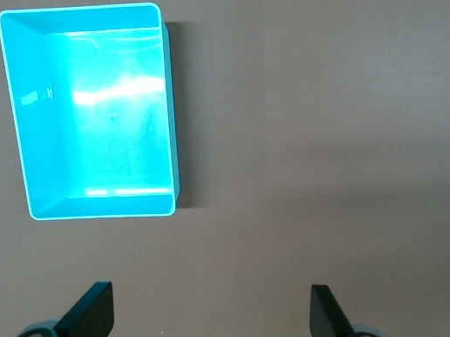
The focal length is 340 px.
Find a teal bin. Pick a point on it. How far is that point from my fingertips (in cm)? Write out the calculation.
Where the fingertips would meet: pixel (212, 303), depth: about 16.4 cm
Teal bin: pixel (88, 68), depth: about 59.4 cm
Forward = object depth - fingertip depth = 59.4 - 16.4 = 43.0 cm
Right of the fingertips: about -24.6 cm
Down from the fingertips: about -25.5 cm
Straight-line distance = sqrt(forward^2 + right^2 + down^2) = sqrt(43.0^2 + (-24.6)^2 + (-25.5)^2) = 55.7 cm
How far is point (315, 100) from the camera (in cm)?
60.1
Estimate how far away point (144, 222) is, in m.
0.648
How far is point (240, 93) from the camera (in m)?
0.599
